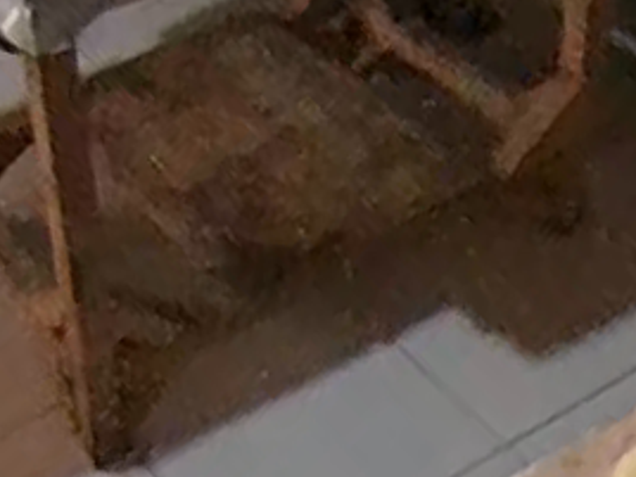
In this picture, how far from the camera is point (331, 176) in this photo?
6.794ft

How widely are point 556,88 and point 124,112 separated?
624 mm

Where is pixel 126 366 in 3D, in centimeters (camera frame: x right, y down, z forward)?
(-25.9, 17.3, 185.3)

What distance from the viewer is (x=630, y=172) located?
206.4 centimetres

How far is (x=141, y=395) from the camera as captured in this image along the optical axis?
186.9cm

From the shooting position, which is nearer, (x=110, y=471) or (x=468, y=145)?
(x=110, y=471)

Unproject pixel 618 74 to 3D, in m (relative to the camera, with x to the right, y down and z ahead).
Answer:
(0.426, -0.235, 2.021)

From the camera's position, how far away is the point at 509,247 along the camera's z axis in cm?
210.4

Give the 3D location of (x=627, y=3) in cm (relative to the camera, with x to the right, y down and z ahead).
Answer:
(43.3, -33.2, 198.6)

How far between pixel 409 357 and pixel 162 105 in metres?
0.509

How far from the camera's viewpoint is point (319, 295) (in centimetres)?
209.1

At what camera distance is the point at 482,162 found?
81.70 inches

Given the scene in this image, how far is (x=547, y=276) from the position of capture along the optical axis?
2105 millimetres

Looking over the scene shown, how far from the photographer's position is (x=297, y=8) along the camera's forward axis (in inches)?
79.11

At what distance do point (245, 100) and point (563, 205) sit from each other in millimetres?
497

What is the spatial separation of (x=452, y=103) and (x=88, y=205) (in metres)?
0.568

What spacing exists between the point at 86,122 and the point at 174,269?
239 mm

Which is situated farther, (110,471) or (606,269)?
(606,269)

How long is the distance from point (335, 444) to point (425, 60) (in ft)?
1.852

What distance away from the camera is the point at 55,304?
1832 millimetres
